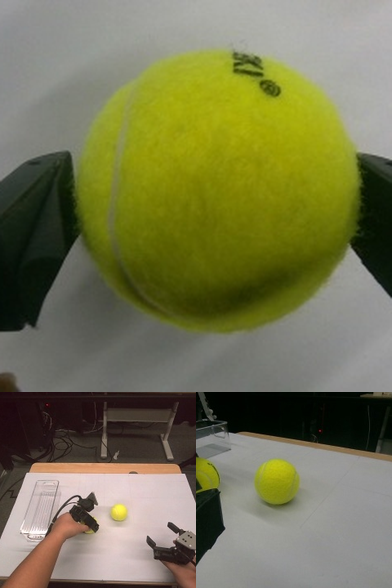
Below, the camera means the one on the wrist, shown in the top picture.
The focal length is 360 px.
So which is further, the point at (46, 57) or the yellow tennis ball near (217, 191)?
The point at (46, 57)
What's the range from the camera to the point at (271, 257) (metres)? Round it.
0.06 m
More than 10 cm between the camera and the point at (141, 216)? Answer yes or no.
No
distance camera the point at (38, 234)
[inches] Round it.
3 in
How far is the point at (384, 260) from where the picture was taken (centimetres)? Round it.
7 cm
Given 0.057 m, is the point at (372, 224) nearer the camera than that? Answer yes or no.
No
